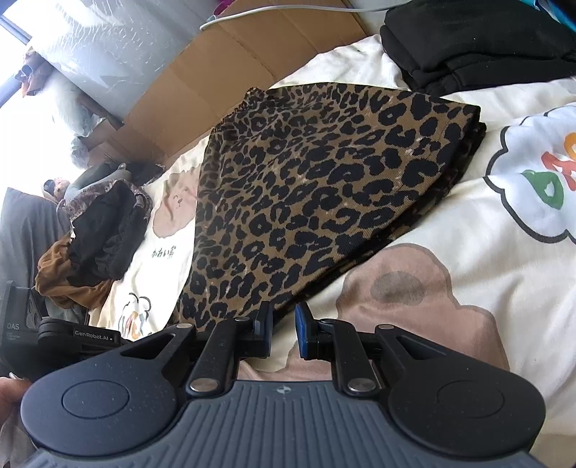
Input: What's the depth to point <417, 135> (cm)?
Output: Close to 18.9 cm.
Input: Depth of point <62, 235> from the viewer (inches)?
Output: The camera is 26.7 in from point <62, 235>.
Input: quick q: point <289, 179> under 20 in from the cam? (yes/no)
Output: Yes
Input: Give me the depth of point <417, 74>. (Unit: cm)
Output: Close to 22.1 cm.
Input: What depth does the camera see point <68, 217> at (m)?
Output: Around 0.685 m.
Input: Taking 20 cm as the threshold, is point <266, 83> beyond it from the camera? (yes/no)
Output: Yes
